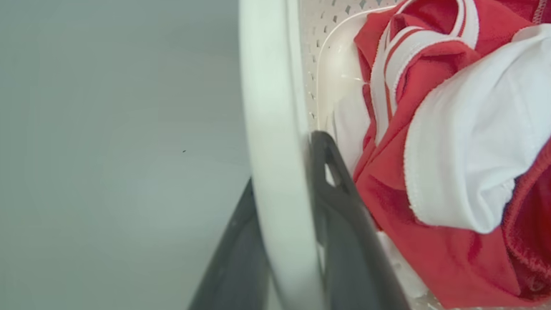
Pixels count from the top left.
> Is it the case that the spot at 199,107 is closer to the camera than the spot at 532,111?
no
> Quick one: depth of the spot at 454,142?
about 14 cm
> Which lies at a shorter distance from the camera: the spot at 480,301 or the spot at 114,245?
the spot at 480,301
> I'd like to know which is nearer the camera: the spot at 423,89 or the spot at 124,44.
the spot at 423,89
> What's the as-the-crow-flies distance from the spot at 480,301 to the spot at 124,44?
about 26 cm
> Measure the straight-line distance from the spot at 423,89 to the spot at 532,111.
about 4 cm
